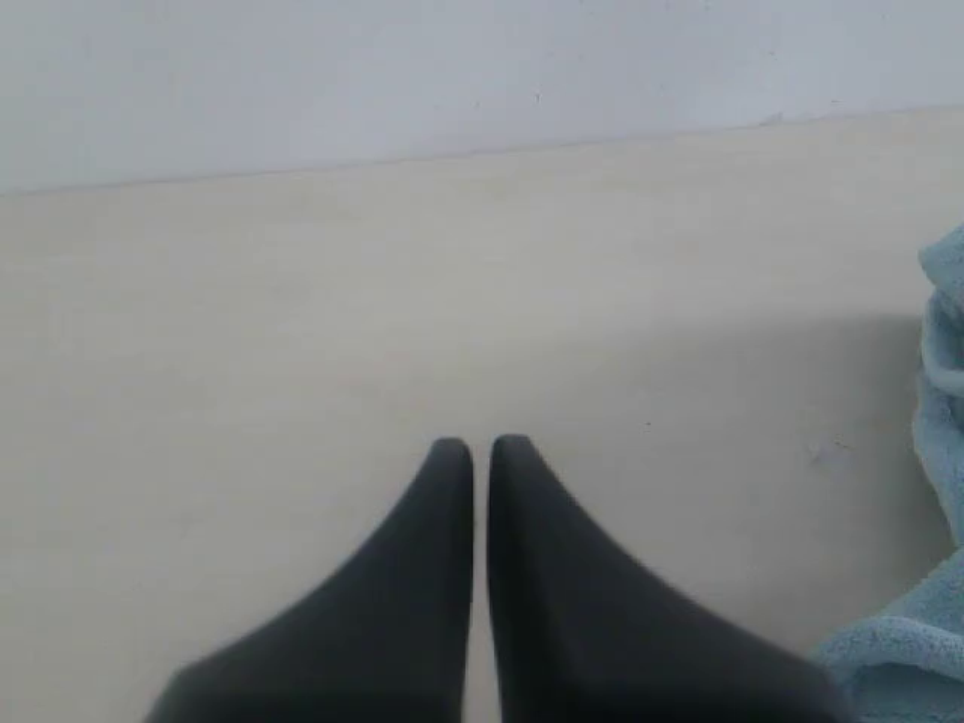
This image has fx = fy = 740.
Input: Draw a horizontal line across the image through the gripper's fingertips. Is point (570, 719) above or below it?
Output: below
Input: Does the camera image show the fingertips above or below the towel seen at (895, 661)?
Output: above
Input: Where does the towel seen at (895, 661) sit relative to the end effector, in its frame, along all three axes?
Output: 13.1 centimeters right, then 11.1 centimeters down, then 8.5 centimeters forward
